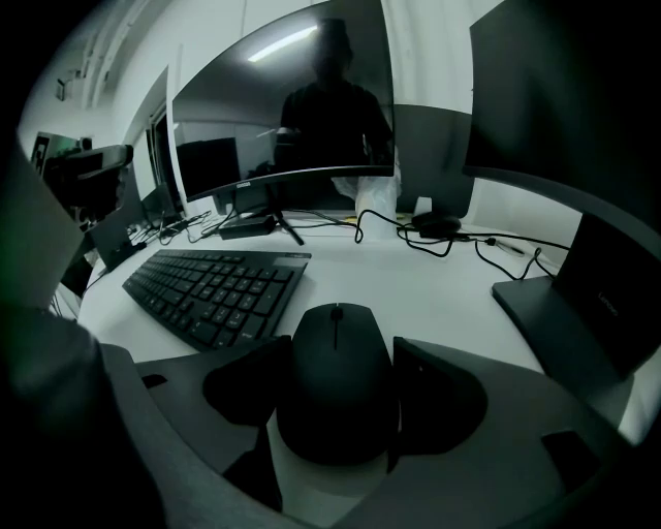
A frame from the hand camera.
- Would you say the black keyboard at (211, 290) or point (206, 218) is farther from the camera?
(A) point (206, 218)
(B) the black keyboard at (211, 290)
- (A) point (206, 218)
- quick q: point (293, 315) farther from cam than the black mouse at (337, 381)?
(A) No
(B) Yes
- (B) Yes
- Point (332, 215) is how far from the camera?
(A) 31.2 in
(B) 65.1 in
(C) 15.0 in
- (C) 15.0 in
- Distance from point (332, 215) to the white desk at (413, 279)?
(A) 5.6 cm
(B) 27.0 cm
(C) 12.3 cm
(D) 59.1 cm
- (B) 27.0 cm
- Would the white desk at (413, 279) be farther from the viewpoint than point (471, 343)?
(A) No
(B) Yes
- (B) Yes
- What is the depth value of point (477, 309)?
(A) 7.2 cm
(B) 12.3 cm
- (B) 12.3 cm
